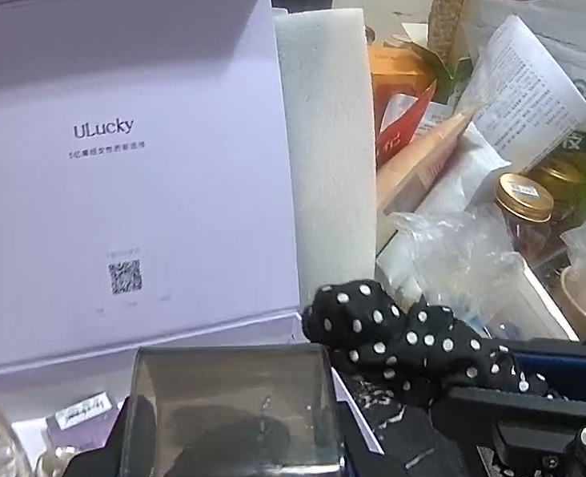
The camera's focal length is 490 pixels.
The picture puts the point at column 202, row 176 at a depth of 30 centimeters.
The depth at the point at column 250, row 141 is 30 centimeters.
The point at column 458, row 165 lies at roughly 36 centimeters from the camera.
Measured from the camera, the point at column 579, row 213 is 45 centimeters away.
